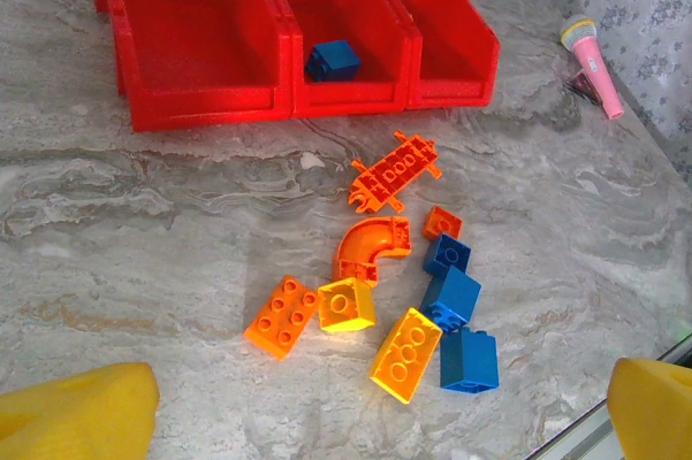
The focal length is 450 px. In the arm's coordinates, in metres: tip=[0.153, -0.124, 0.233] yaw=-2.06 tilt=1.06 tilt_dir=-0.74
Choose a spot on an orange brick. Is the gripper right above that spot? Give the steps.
Orange brick: at (284, 315)
Where the gripper would land: (225, 458)
Error right in the picture ~ 0.021 m
Error up in the picture ~ 0.086 m
Picture right, in the arm's axes = (cos(yaw), sin(yaw)) = (cos(-2.06), sin(-2.06)) = (-0.470, -0.883)
Picture up, in the arm's axes = (-sin(yaw), cos(yaw)) = (0.883, -0.470)
Move = error right * picture right + error up * picture up = 0.021 * (-0.470, -0.883) + 0.086 * (0.883, -0.470) = (0.066, -0.059) m
New position = tip + move = (0.153, -0.124) + (0.066, -0.059) = (0.219, -0.183) m
Distance to move = sqrt(0.066**2 + (-0.059)**2) = 0.089 m
Lined up (within 0.02 m)? 0.089 >= 0.02, so no
